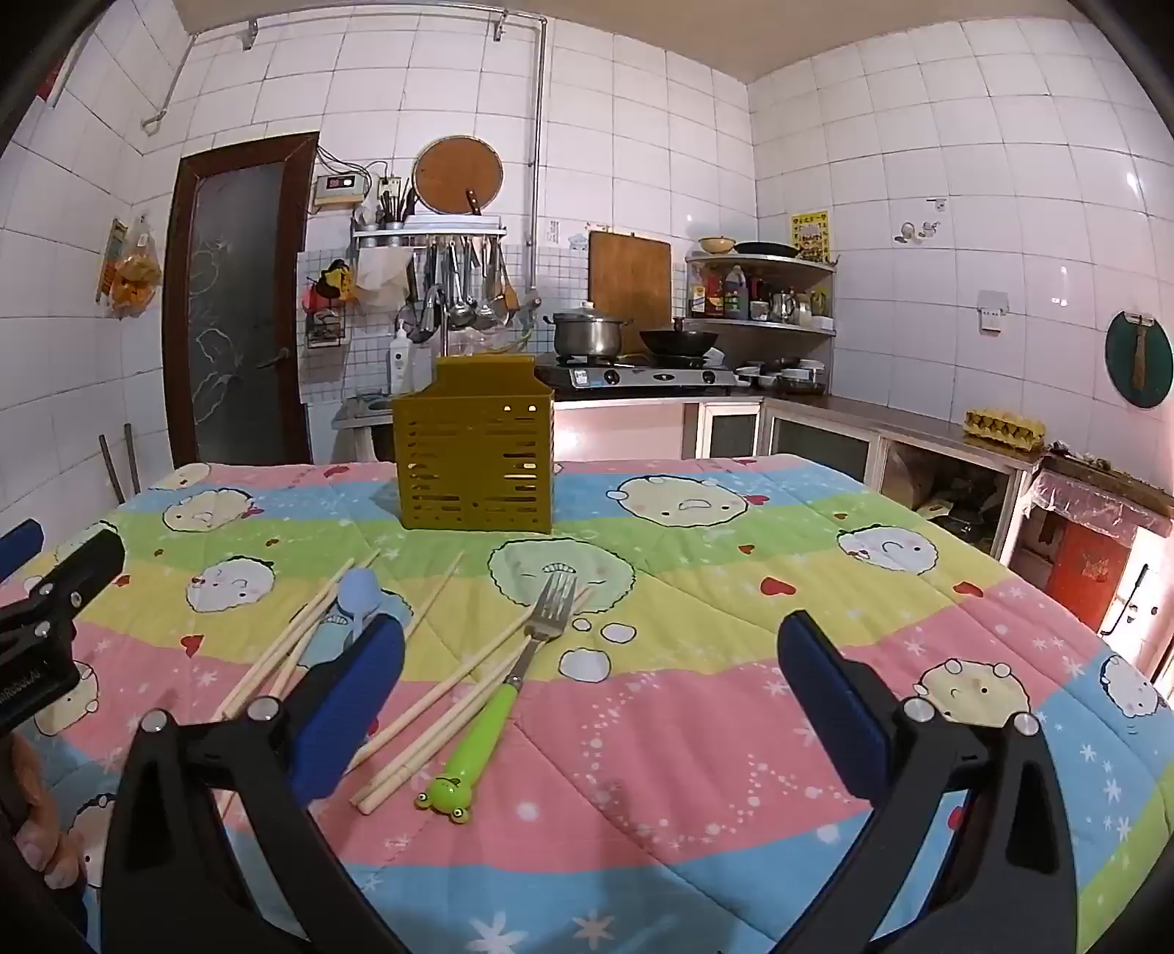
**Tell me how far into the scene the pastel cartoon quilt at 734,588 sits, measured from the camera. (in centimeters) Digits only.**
31.7

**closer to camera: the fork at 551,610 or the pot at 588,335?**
fork

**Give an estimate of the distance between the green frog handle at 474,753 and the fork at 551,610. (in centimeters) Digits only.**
13.2

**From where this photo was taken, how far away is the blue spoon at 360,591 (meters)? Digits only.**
0.292

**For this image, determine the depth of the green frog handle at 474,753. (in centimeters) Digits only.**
17.1

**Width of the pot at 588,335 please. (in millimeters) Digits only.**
235

